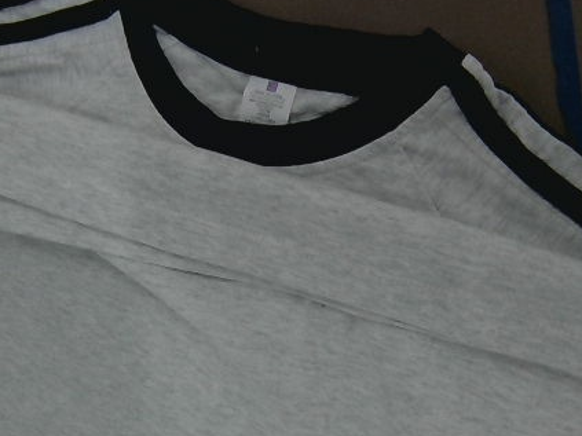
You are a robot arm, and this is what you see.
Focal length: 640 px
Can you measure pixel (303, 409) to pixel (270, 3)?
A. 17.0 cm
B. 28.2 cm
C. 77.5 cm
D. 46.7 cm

A.

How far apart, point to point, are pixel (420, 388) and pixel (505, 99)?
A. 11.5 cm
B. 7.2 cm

A.

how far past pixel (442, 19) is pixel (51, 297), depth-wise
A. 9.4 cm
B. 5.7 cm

B.

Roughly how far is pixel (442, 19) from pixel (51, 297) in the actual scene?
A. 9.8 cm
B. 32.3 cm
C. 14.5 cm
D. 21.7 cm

D.

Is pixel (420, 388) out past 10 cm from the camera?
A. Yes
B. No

A.

